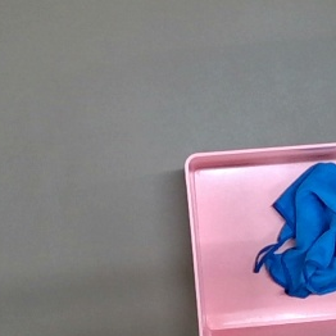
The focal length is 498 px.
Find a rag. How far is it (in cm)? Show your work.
Position in the image: (312, 230)
Edge pixels: (295, 296), (320, 164)
Size in the image = √((320 − 295)² + (296 − 164)²) = 134 px
Physical size ≈ 17.2 cm
Distance = focal length × physical size / size in the image = 498 × 17.2 / 134 = 63.9 cm
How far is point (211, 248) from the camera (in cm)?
65.5
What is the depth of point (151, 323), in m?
0.665
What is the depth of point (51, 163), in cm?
63.9
